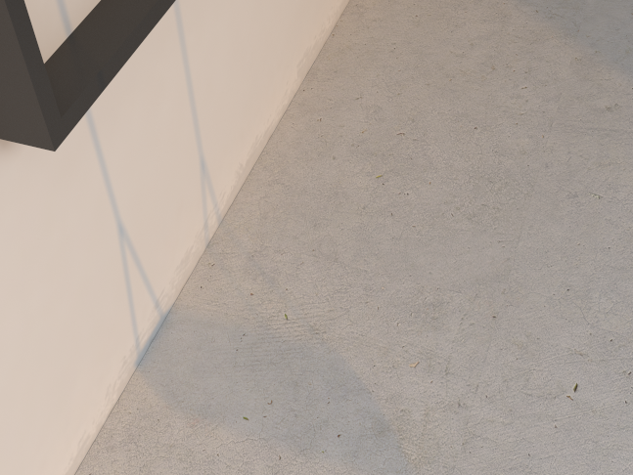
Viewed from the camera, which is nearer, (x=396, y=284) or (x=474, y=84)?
(x=396, y=284)

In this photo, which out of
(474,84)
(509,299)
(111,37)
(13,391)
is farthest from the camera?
(474,84)

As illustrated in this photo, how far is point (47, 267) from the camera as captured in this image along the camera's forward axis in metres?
1.37

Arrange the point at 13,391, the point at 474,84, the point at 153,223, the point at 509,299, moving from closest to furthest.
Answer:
the point at 13,391
the point at 153,223
the point at 509,299
the point at 474,84

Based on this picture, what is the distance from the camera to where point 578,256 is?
198 cm

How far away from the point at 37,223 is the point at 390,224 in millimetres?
963

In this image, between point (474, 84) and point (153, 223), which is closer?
point (153, 223)

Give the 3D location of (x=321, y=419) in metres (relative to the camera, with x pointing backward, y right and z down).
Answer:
(-1.70, 0.01, 0.36)

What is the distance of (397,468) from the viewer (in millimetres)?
1630

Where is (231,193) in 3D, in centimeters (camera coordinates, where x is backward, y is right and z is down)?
(-210, -21, -11)

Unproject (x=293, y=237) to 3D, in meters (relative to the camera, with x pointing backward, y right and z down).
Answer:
(-2.04, -0.05, 0.00)

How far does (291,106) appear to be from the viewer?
2.37 m

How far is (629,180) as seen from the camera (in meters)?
2.14

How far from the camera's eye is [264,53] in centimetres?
210

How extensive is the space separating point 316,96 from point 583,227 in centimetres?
80

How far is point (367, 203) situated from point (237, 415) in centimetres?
66

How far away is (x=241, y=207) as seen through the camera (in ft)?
6.93

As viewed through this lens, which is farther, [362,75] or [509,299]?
[362,75]

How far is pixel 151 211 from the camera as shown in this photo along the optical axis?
1.69 meters

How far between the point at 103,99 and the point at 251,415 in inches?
27.3

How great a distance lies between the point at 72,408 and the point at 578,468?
0.94 m

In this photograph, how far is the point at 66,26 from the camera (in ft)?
4.07

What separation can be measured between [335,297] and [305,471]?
43 cm
